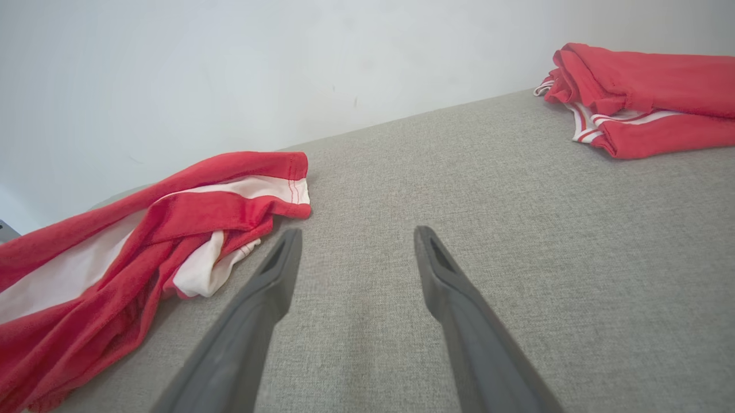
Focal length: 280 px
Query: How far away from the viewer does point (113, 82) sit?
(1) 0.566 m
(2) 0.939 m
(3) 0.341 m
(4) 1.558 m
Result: 1
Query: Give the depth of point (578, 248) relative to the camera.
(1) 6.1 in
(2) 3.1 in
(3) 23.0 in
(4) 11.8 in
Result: 1
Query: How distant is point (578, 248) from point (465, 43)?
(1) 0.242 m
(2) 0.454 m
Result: 2
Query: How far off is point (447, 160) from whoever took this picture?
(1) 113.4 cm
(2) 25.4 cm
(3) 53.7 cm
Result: 2
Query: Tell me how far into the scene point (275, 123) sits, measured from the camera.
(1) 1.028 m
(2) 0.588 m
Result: 2
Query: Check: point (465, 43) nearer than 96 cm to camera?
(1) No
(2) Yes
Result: 2
